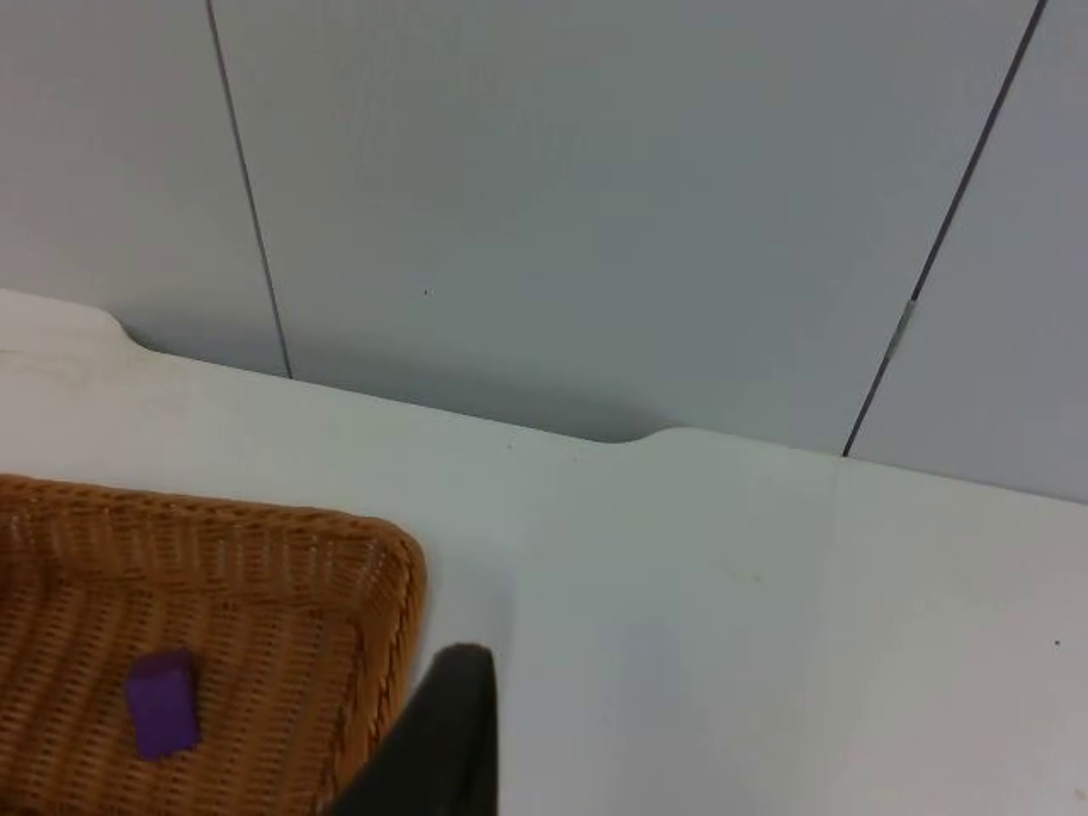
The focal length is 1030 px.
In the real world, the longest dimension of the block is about 0.053 m.
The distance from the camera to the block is 0.539 m.
